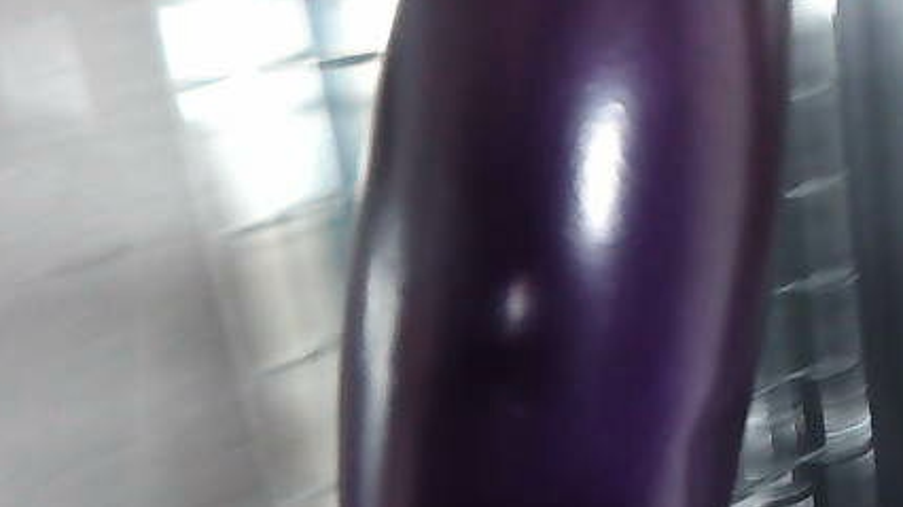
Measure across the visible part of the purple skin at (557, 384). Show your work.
True span ≈ 4.3 cm
Endpoints: (344, 362), (745, 405)
Apparent span = √((745 - 344)² + (405 - 362)²) = 403 px
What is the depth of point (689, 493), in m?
0.099
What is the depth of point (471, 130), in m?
0.087
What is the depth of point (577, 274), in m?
0.088
